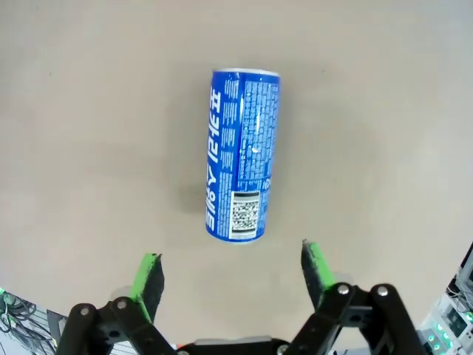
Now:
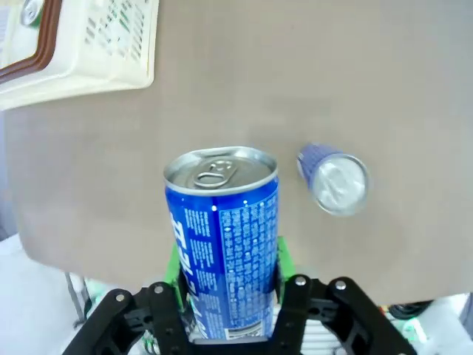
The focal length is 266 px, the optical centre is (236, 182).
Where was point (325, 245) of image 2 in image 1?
[79, 268]
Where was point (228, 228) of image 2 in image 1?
moved
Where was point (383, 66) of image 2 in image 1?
[141, 43]
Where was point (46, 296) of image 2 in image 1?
out of view
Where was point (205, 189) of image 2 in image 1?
moved
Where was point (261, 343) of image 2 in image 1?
on the gripper
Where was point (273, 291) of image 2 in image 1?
moved
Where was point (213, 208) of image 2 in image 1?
moved
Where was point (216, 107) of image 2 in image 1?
out of view
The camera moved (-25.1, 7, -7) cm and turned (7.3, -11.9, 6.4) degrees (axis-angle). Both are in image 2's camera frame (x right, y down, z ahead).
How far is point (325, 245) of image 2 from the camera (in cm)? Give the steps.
In image 1: (79, 268)
Lens distortion: too large to triangulate
Depth by eye ~ 36.6 cm
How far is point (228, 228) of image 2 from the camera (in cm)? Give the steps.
In image 1: it moved, so can't triangulate
Depth by eye ~ 11.2 cm
